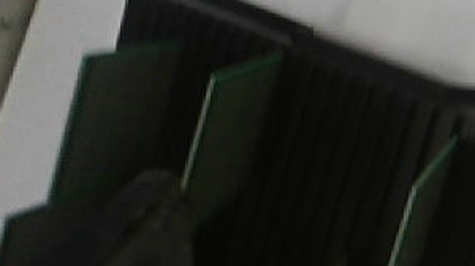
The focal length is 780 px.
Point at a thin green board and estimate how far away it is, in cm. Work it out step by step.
Location: (238, 95)
Edge pixels: (203, 218), (248, 60)
Size in pixels = sqrt((248 - 203)**2 + (218 - 60)**2) = 164 px
Real size ~ 5.6 cm
Depth = focal length * real size / size in pixels = 780 * 5.6 / 164 = 26.6 cm
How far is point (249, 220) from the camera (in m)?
0.308
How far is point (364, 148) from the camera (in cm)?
28.3
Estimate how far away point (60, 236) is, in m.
0.308
